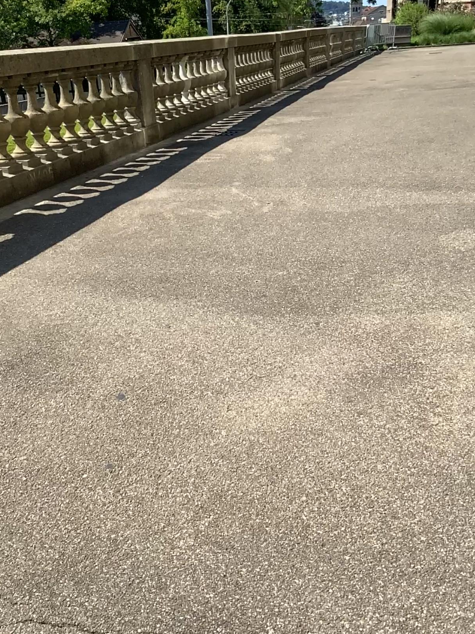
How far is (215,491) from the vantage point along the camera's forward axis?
5.77ft

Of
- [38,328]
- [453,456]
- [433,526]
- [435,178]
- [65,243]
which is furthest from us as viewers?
[435,178]

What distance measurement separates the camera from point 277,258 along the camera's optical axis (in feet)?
11.2

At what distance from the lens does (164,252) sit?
11.9 feet

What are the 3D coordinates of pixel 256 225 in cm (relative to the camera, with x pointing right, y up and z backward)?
(12, 57, -394)

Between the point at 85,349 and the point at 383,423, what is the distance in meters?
1.24

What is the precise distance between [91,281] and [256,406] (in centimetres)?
148

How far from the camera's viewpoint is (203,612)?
139cm

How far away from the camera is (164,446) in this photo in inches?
77.2

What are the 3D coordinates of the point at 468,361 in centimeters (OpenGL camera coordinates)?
(85, -16, -231)

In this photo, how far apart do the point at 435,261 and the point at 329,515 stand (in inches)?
76.6

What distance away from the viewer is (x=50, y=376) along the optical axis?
2397 mm

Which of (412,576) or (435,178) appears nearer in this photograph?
(412,576)

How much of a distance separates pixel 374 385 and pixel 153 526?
3.10 ft

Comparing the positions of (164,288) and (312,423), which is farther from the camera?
(164,288)

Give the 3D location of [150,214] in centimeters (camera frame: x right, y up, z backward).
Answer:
(-61, 72, -437)

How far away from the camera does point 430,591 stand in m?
1.42

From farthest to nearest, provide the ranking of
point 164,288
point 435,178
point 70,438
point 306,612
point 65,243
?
point 435,178 > point 65,243 > point 164,288 > point 70,438 > point 306,612

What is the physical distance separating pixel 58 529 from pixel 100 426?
1.53 ft

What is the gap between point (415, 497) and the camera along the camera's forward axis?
1695 mm

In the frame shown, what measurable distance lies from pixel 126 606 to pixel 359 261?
7.50ft

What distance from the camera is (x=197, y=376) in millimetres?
2344
